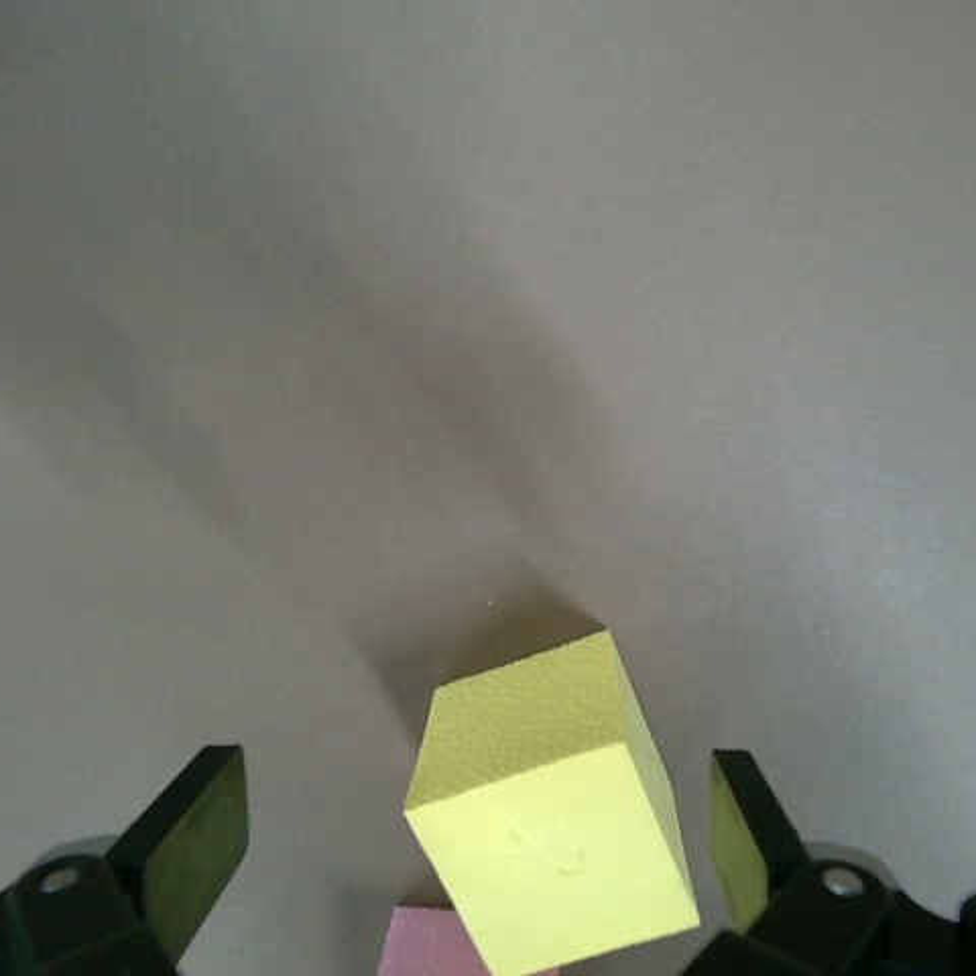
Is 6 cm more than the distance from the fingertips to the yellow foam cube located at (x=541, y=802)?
Yes.
